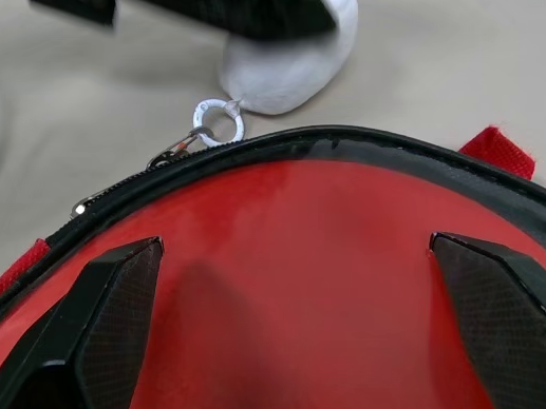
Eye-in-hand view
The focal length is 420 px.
camera-to-point at (460, 328) distance:
4 inches
viewer distance to the point at (114, 330):
3 inches
depth reading for the point at (436, 290):
4 inches
the point at (68, 218) depth:
6 inches
viewer distance to the point at (3, 135):
7 inches
further back: the point at (17, 202) or the point at (524, 320):
The point at (17, 202)
the point at (3, 135) to the point at (68, 218) dist:
3 inches
spatial distance the point at (436, 290) to the point at (17, 202):
6 inches
